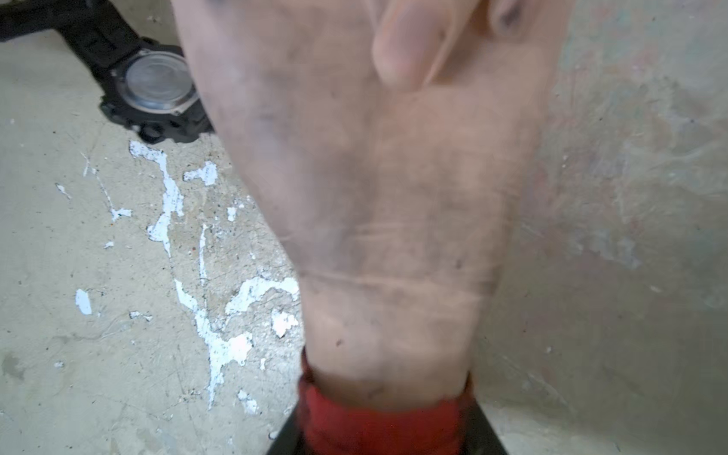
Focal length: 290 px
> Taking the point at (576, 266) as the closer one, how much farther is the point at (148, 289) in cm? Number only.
6.2
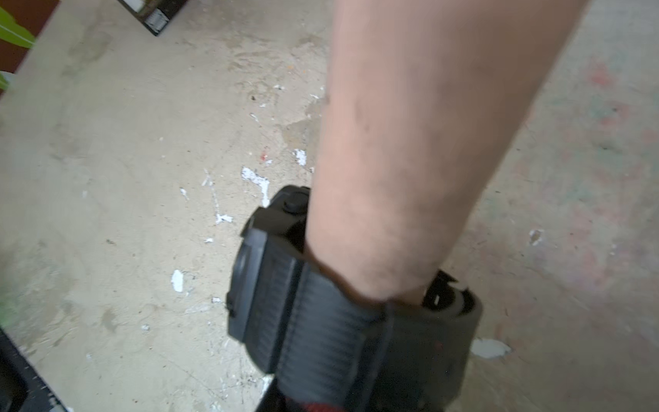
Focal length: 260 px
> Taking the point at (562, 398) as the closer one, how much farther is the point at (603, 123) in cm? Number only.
2.5
